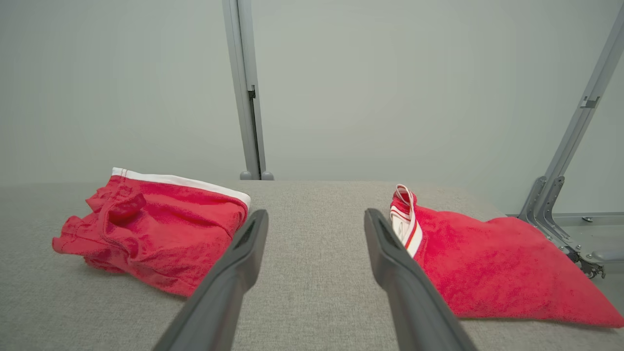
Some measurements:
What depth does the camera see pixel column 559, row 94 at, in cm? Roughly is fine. Around 68 cm.
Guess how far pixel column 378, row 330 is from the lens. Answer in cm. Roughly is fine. Roughly 20 cm from the viewpoint.
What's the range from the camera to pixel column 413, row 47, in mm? Close to 646 mm.
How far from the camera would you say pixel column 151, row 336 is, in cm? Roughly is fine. 19 cm.
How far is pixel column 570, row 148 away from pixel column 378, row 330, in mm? About 986 mm.
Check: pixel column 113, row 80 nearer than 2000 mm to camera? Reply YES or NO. YES
